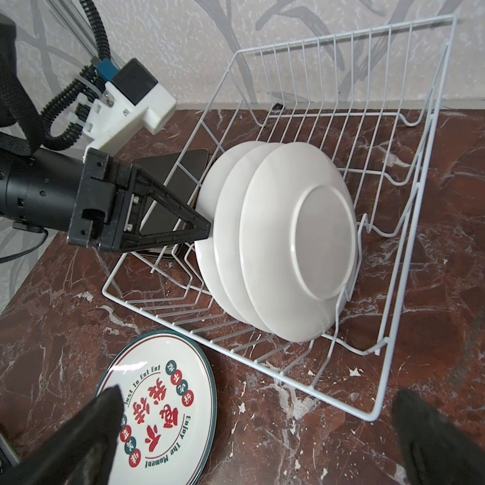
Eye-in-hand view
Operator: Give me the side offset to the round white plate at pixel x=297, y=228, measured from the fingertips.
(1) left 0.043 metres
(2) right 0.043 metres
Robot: (2) right 0.043 metres
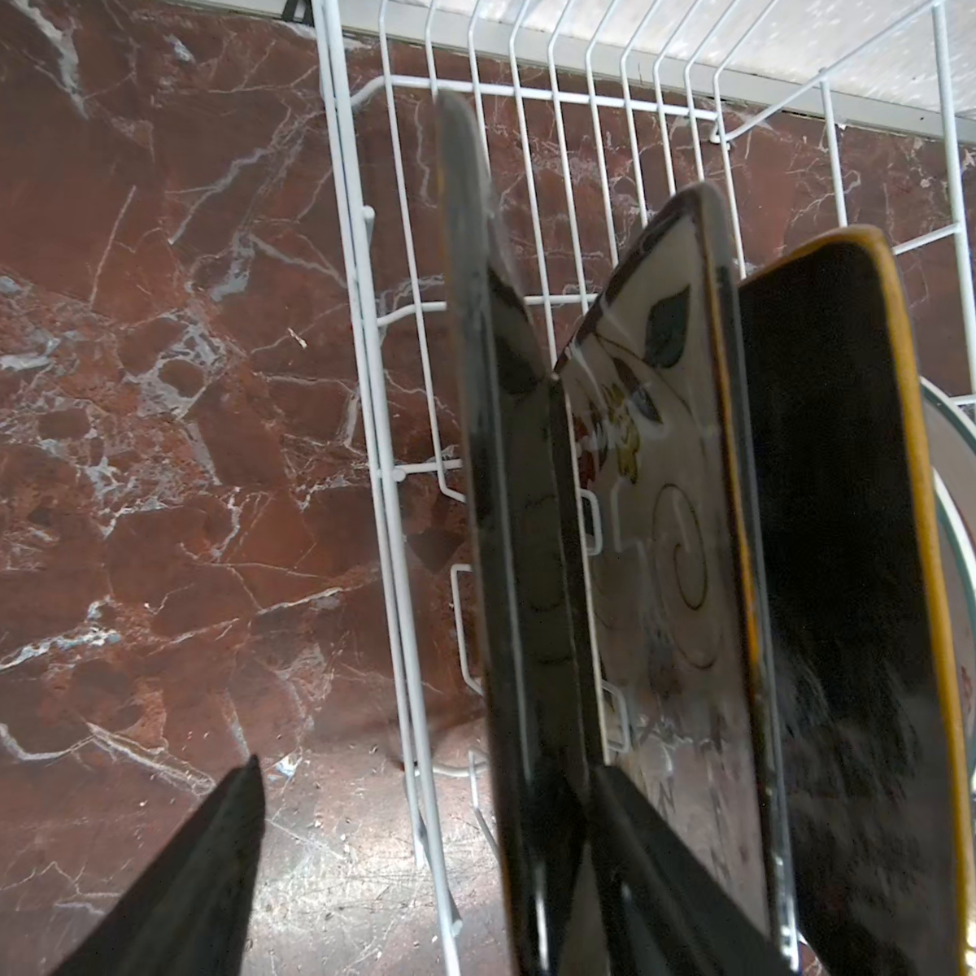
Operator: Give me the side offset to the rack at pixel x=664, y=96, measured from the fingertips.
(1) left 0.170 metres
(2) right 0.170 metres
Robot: (2) right 0.170 metres
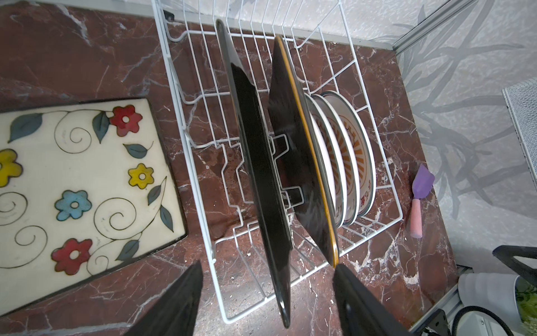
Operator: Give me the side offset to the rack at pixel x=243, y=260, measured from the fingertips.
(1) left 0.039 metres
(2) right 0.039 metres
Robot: (1) left 0.039 metres
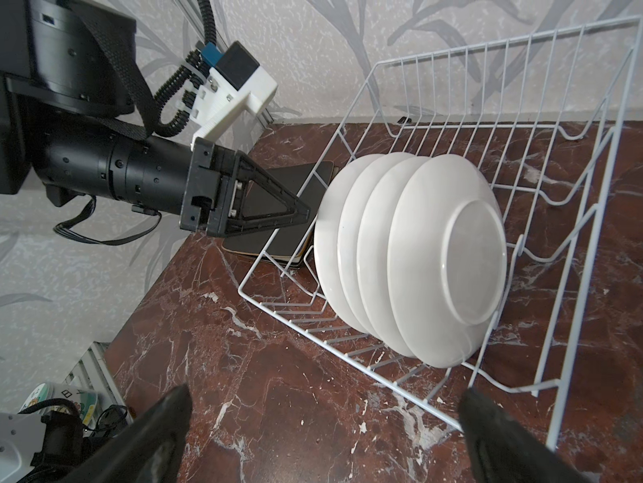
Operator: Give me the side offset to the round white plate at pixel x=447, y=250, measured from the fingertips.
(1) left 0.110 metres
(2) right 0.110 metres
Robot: (2) right 0.110 metres
